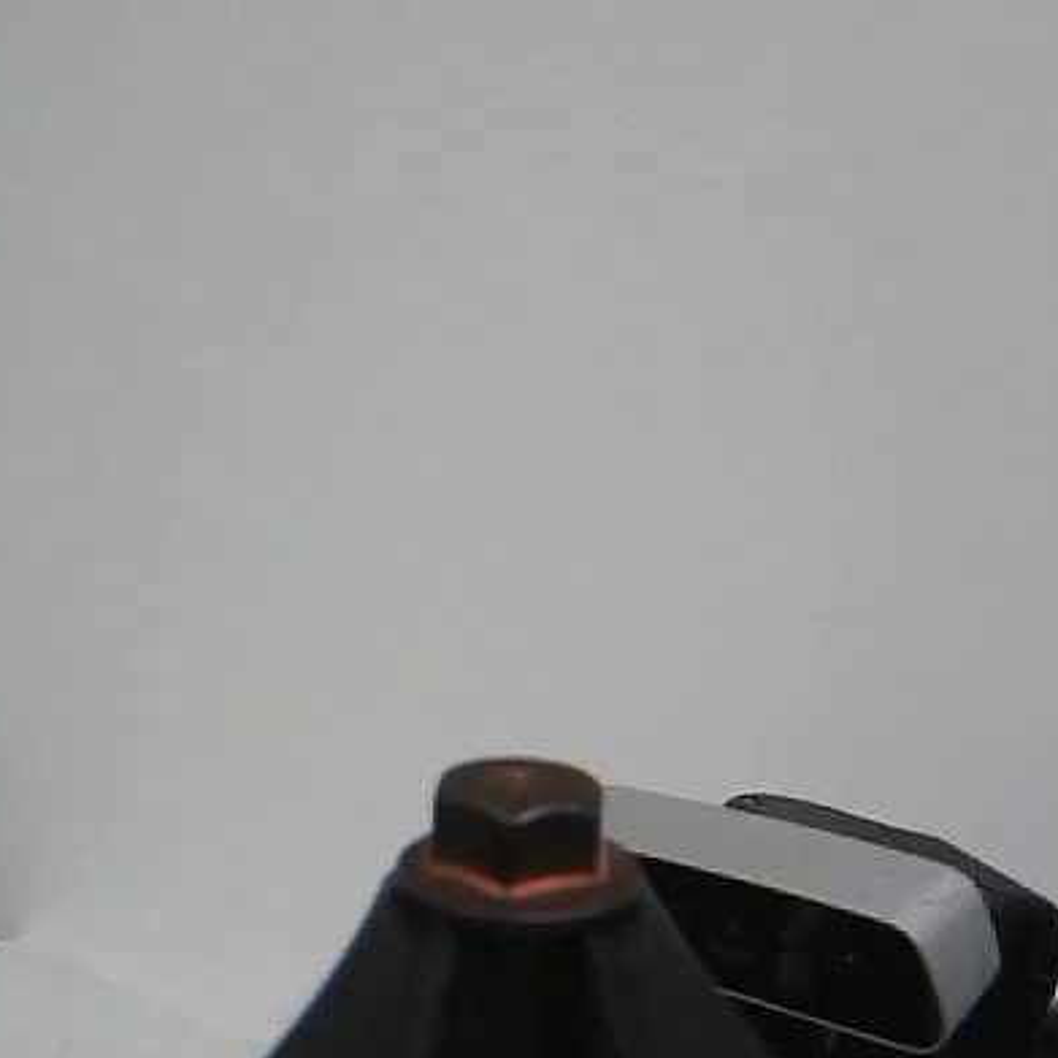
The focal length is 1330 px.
Width of the dark hex-headed bolt greater than 2.8 cm? Write 1 for yes and 0 for no. 0
Camera distance of the dark hex-headed bolt, in centimeters? Number only. 10.3
